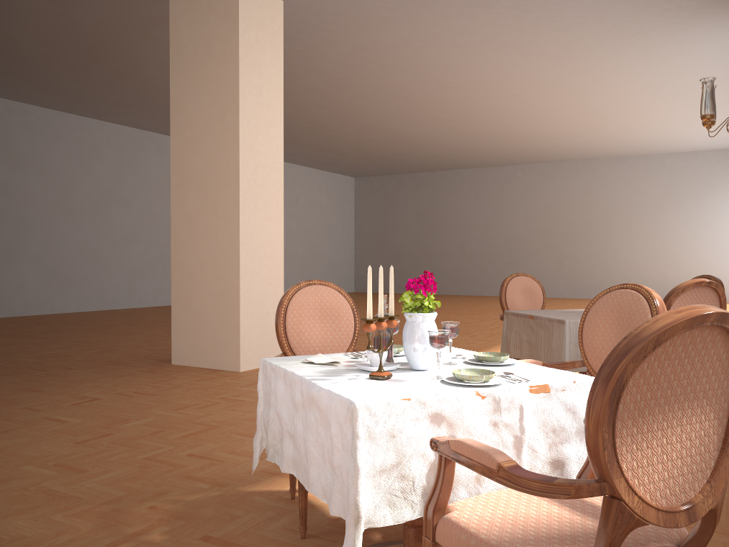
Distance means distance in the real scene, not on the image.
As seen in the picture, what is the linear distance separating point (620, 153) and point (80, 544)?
17618mm

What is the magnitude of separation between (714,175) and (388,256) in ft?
32.5

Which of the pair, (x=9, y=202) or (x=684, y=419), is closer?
(x=684, y=419)

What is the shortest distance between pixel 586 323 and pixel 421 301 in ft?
3.08

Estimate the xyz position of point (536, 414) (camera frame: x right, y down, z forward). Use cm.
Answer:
(47, 39, 174)

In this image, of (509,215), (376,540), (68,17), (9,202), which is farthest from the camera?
(509,215)

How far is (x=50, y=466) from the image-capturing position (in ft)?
10.3

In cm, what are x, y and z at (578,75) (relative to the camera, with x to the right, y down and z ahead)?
(341, -315, 1018)

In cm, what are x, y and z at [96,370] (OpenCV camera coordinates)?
(-251, 91, 595)

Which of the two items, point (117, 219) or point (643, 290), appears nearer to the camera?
point (643, 290)

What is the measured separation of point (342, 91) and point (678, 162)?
10.7m

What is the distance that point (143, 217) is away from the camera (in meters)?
14.4

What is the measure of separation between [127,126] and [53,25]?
19.9 ft

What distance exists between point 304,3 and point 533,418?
22.2ft

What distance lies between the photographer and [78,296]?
1301 centimetres

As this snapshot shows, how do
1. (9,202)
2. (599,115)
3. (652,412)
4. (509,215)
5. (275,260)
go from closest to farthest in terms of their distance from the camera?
(652,412)
(275,260)
(9,202)
(599,115)
(509,215)

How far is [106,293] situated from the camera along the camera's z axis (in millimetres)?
13591

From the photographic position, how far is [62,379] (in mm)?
5473

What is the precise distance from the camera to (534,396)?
1732mm

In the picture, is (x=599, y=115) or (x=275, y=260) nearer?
(x=275, y=260)

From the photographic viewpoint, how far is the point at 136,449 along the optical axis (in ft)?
11.2

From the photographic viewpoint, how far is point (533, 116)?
42.9ft

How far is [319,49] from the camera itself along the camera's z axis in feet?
29.4
